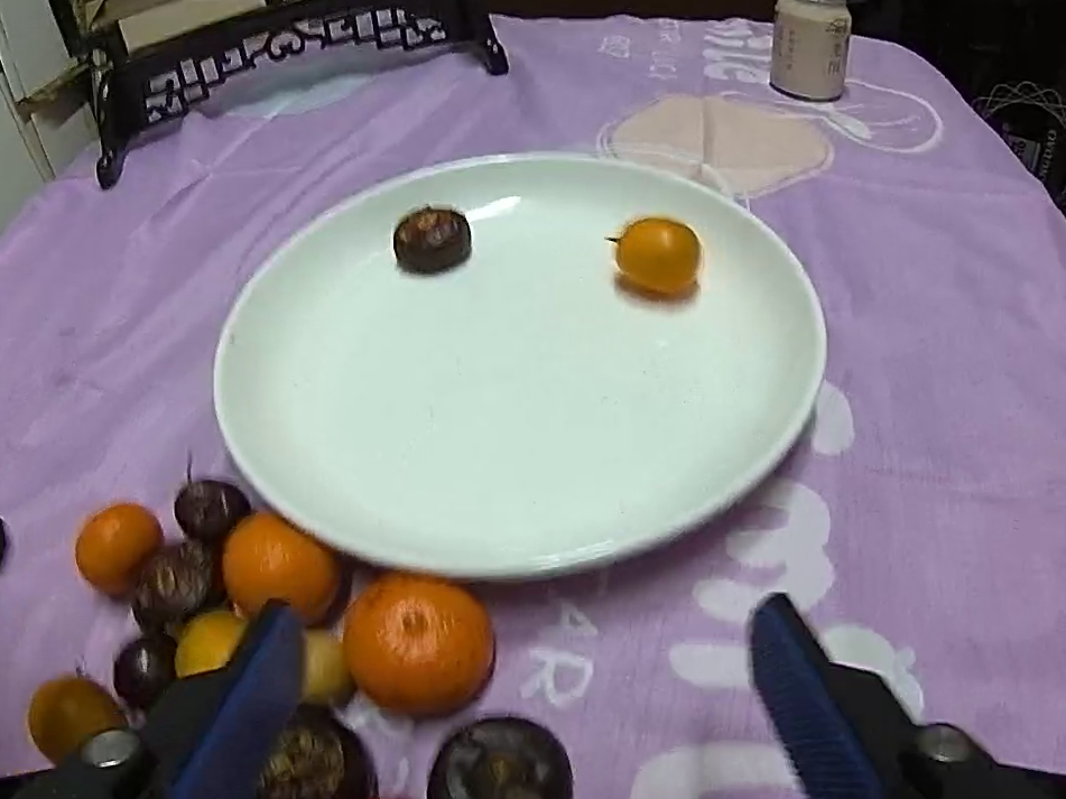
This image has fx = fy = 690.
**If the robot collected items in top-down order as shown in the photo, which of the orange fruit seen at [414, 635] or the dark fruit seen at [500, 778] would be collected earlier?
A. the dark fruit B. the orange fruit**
B

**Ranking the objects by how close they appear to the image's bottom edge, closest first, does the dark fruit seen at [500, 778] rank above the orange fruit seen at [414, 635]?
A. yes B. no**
A

